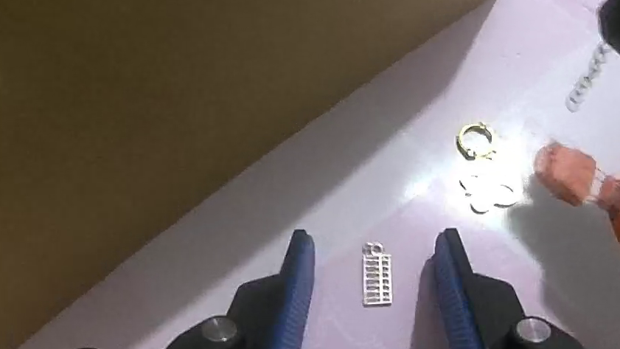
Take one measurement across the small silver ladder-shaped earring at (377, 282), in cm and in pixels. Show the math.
Physical size ≈ 1.8 cm
Edges: (376, 242), (378, 306)
Size in the image = sqrt((378 - 376)^2 + (306 - 242)^2) = 64 px
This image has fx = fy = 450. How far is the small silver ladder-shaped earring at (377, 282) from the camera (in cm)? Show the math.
Depth = focal length * physical size / size in the image = 450 * 1.8 / 64 = 12.7 cm
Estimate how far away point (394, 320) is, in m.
0.11
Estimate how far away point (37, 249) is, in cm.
8.9
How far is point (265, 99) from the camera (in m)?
0.12
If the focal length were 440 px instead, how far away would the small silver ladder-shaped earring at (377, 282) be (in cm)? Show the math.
Depth = focal length * physical size / size in the image = 440 * 1.8 / 64 = 12.4 cm
